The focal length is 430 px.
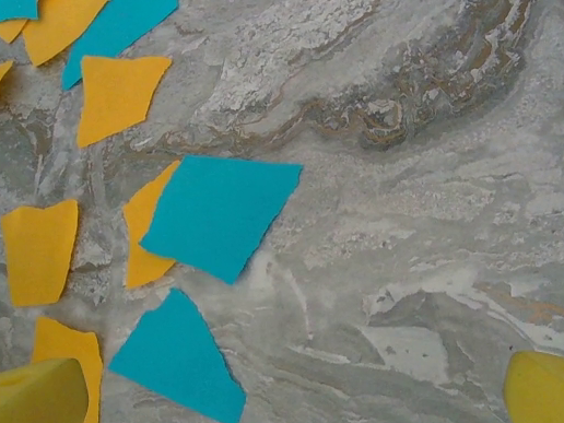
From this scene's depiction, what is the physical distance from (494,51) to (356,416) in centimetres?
16.5

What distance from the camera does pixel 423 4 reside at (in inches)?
7.84

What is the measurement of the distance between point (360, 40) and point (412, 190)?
0.078 m

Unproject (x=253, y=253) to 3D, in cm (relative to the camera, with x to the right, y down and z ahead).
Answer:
(-1.3, 1.9, 19.1)

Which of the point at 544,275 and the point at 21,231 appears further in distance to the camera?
the point at 21,231

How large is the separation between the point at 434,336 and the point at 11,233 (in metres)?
0.215

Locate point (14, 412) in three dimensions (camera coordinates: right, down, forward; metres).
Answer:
(-0.046, 0.035, 0.074)

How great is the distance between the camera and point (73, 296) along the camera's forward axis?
0.687ft

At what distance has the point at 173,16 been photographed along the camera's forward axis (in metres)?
0.236

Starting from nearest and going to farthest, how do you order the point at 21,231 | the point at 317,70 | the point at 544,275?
the point at 544,275 → the point at 317,70 → the point at 21,231

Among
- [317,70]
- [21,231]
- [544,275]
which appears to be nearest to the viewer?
[544,275]

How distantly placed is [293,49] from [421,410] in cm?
17.1

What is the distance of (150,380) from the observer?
189 mm

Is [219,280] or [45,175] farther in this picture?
[45,175]

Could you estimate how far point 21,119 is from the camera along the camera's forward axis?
246 millimetres

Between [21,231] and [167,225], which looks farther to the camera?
[21,231]

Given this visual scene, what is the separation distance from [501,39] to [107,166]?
198 mm

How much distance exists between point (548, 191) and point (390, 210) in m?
0.062

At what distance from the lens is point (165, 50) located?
23.2 cm

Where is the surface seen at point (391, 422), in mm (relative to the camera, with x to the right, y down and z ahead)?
(42, 81, 161)

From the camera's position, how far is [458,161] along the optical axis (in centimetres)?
17.8

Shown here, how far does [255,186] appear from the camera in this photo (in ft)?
0.650

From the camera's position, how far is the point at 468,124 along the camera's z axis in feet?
0.593
